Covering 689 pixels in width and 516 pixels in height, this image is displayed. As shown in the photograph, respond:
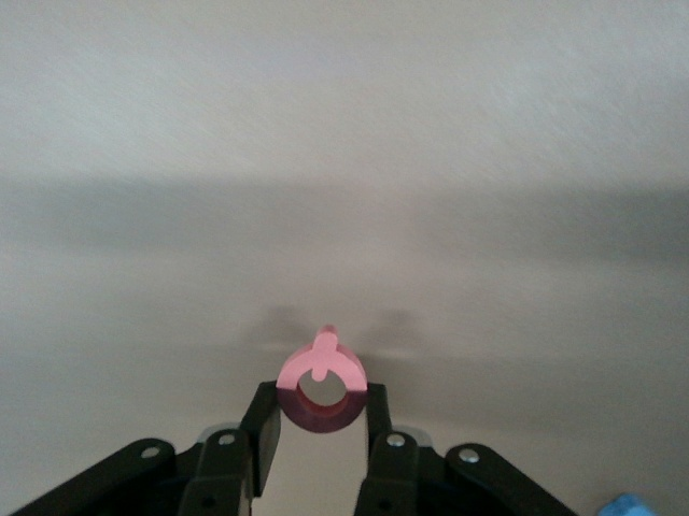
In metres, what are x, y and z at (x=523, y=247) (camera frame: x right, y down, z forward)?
(0.073, -0.006, 0.173)

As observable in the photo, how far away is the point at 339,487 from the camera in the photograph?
0.21 meters

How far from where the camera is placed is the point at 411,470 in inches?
4.01

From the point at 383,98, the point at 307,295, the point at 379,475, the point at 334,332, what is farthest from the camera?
the point at 307,295

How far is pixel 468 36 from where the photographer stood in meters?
0.16

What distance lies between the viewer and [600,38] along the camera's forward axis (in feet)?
0.50

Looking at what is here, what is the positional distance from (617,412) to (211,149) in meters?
0.21

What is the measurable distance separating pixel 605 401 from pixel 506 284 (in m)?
0.07

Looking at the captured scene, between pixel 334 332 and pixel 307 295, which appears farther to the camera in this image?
pixel 307 295

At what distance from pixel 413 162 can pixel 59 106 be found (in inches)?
5.95

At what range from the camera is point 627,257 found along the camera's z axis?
17.1cm

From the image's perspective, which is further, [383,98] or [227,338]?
[227,338]

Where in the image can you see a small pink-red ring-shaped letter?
(321, 378)

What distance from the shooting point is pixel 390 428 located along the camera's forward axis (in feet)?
0.42

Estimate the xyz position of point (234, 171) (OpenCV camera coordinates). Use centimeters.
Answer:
(-4.8, -3.8, 17.5)

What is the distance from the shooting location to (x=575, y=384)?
185mm

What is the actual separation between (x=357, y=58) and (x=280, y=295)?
0.338 feet

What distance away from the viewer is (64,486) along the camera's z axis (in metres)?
0.10
